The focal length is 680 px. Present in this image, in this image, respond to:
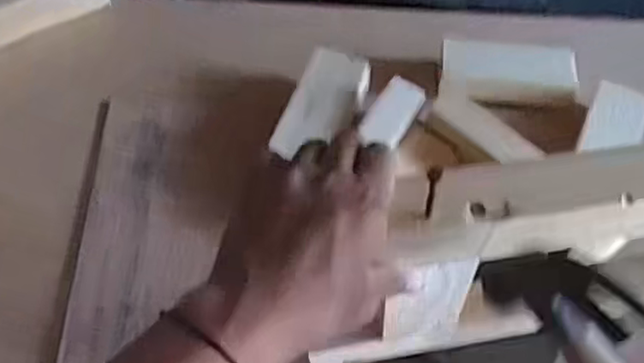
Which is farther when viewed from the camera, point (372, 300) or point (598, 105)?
point (598, 105)

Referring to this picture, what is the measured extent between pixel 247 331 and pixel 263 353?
1.3cm

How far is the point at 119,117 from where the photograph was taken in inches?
29.38

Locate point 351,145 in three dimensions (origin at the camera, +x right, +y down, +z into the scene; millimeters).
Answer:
(17, -20, 386)

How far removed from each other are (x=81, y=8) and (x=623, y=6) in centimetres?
68.1

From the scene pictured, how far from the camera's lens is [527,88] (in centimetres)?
78.4

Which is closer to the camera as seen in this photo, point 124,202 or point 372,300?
point 372,300

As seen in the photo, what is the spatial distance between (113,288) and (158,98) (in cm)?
22.0

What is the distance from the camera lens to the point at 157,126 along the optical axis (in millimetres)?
742

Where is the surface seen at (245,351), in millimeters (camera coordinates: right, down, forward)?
(-36, 79, 315)

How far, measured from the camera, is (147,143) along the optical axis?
73.3cm

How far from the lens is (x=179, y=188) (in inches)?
28.12

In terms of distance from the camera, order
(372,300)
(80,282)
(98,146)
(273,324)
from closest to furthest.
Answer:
1. (273,324)
2. (372,300)
3. (80,282)
4. (98,146)

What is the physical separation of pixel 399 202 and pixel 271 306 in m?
0.358

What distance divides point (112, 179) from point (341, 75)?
0.264 metres

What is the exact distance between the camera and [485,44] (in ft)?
2.646

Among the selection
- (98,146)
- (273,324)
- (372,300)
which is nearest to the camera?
(273,324)

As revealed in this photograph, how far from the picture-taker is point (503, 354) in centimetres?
56.9

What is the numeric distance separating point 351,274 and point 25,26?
0.590 meters

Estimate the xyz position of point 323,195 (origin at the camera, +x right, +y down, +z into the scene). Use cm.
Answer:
(0.1, 0.7, 35.5)

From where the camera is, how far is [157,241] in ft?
2.258

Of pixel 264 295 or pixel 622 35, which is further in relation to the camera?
pixel 622 35

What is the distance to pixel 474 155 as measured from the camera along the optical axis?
0.665 m
